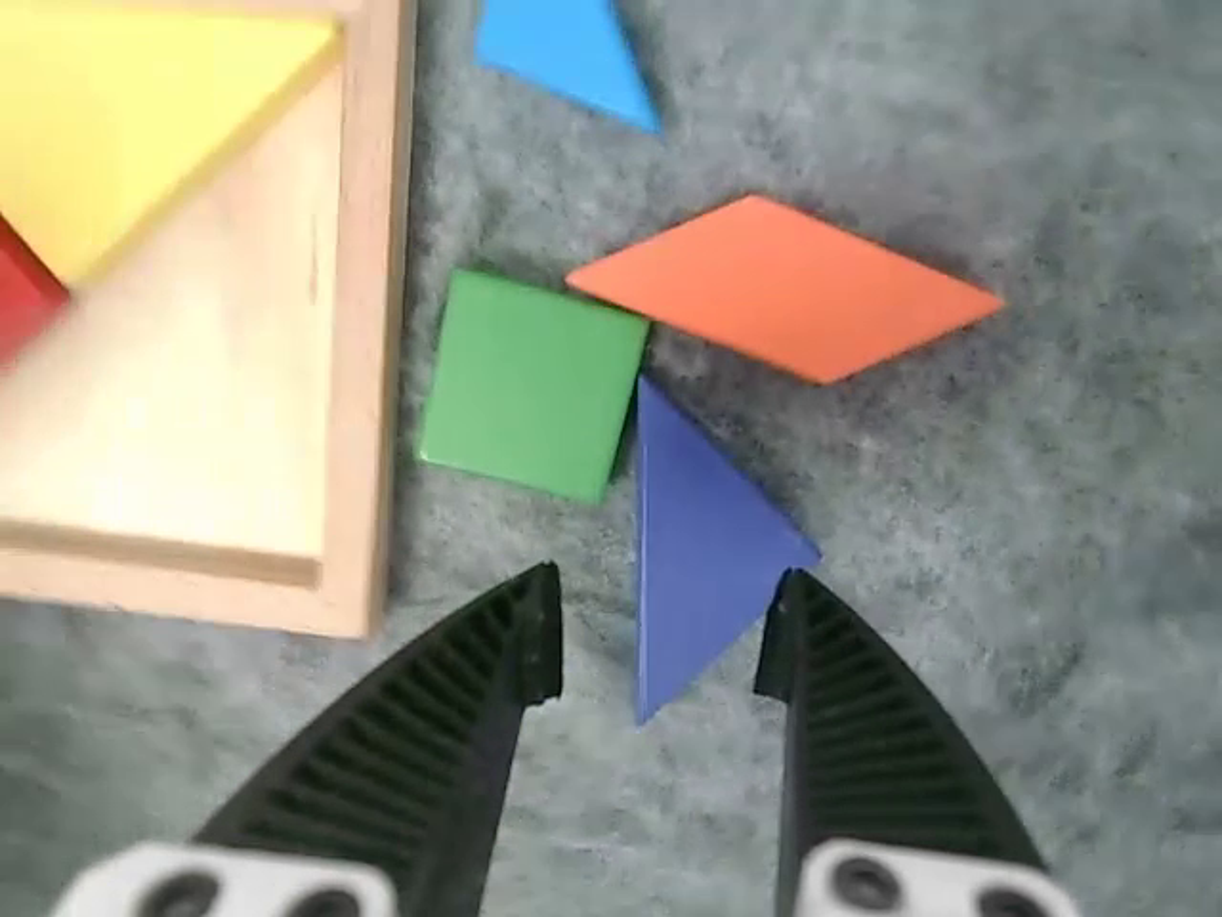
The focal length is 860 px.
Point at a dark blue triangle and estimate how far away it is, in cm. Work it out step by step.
Location: (697, 518)
Opposite edges: (636, 548), (814, 548)
Span in pixels = 814 − 636 = 178 px
Real span ≈ 3.3 cm
Distance from the camera = focal length × real span ÷ span in pixels = 860 × 3.3 ÷ 178 = 15.9 cm
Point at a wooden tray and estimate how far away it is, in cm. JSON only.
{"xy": [377, 287], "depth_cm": 15.3}
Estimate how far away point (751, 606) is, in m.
0.162
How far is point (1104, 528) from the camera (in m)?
0.164
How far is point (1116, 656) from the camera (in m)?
0.168
